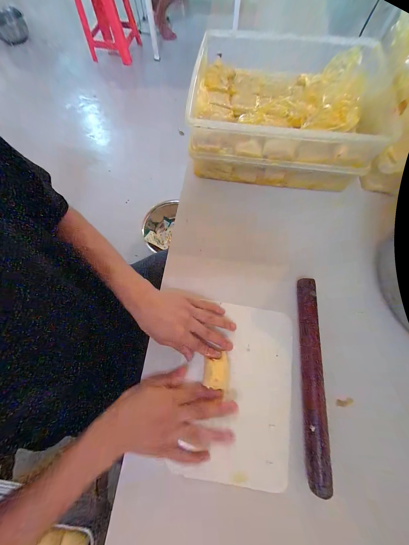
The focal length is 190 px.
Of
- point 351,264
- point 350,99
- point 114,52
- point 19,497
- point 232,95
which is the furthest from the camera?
point 114,52

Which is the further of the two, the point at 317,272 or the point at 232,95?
the point at 317,272

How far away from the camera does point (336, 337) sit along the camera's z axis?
0.535 meters

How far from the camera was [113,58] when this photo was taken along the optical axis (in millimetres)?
1533

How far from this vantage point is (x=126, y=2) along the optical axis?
1278 millimetres

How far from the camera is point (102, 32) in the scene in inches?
56.73

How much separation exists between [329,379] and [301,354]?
297 millimetres

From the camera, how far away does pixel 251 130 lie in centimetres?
33.1

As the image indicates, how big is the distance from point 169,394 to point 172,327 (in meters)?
0.096

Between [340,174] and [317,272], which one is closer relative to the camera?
[340,174]

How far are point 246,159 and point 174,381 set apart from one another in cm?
42.0

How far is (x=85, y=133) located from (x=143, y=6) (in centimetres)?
90.5

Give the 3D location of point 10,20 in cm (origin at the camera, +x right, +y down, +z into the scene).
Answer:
(-143.4, -186.1, 142.9)

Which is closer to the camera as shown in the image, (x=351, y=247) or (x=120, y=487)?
(x=120, y=487)

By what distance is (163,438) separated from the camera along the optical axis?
0.260m

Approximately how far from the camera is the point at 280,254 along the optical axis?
1.658 feet

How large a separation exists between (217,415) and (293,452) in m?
0.119

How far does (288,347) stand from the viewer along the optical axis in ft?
1.068

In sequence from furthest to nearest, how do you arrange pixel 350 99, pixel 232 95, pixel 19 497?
pixel 232 95
pixel 350 99
pixel 19 497

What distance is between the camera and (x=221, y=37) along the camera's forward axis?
0.420m

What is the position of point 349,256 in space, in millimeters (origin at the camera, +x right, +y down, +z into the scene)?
(368, -42, 492)

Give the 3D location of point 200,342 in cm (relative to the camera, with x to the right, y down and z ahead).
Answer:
(-0.7, 11.4, 31.6)

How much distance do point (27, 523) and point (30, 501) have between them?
0.020 m
